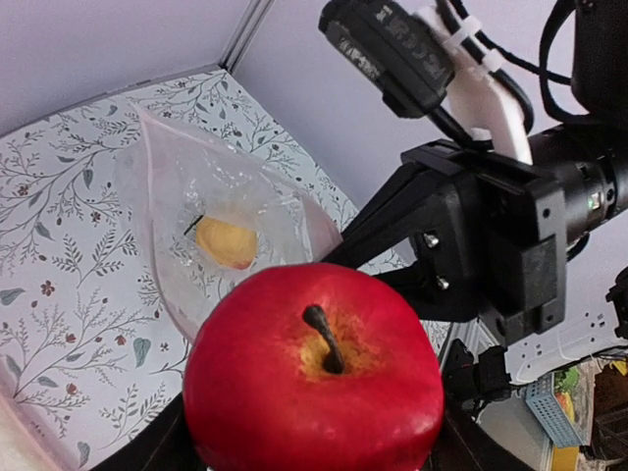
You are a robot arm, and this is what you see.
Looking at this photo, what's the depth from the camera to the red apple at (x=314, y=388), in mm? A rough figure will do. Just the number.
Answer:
64
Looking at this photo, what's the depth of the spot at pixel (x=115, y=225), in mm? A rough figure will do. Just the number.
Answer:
360
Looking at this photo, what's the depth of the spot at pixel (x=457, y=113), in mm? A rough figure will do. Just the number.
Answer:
127
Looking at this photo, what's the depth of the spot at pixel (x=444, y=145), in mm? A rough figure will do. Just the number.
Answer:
154
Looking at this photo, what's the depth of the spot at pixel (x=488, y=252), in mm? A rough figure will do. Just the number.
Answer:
117
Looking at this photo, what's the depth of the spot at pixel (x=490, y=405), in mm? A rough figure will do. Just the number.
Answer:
567
